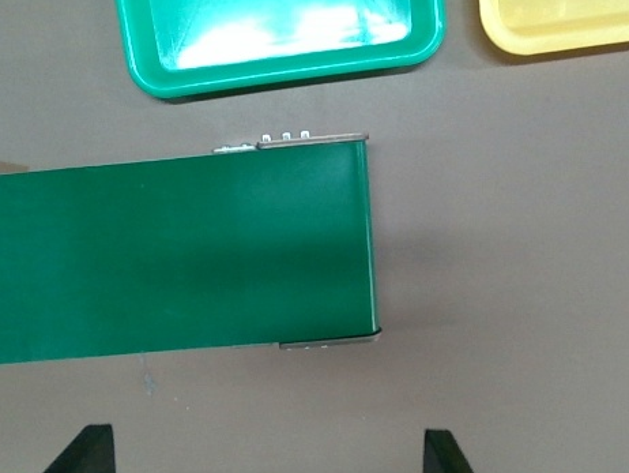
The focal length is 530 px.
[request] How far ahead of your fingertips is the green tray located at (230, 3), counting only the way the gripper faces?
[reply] Ignoring sideways offset, the green tray located at (230, 3) is ahead of the fingertips along the gripper's axis by 29.4 cm.
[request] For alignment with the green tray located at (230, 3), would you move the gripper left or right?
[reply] Relative to the end effector, the green tray located at (230, 3) falls on the left.
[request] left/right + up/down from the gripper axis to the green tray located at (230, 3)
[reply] In gripper coordinates, pointing the fingers straight at the green tray located at (230, 3) calls for a shift of 5.0 cm left and 22.9 cm up.
